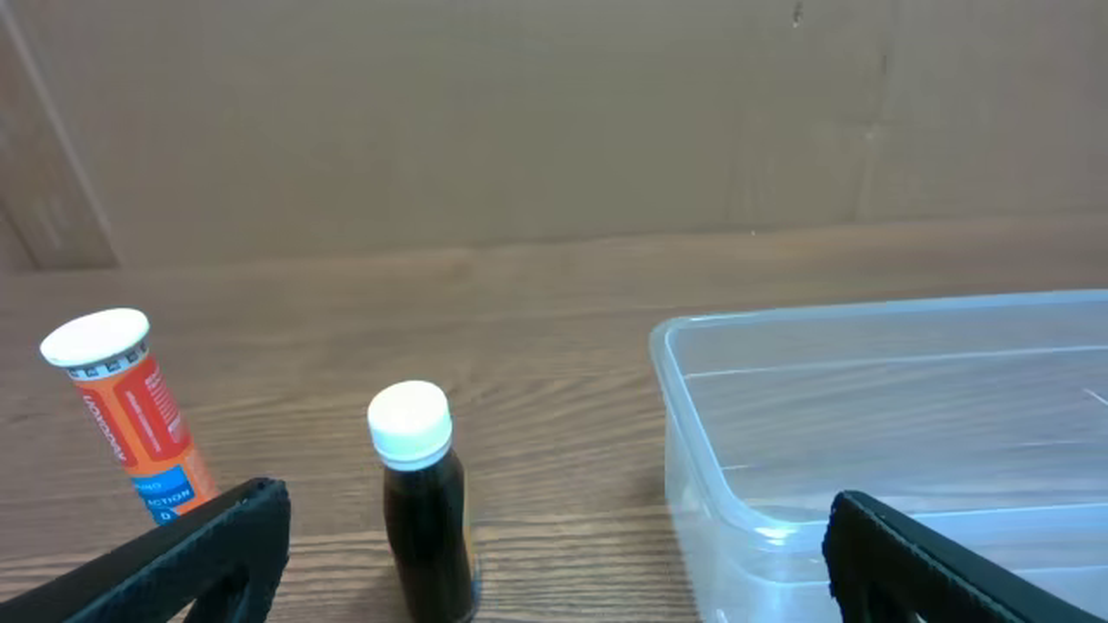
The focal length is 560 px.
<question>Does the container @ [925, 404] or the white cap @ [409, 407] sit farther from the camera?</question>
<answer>container</answer>
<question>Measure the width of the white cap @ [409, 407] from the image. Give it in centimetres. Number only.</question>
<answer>3</answer>
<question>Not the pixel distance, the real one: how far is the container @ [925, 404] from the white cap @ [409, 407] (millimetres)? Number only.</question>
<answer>280</answer>
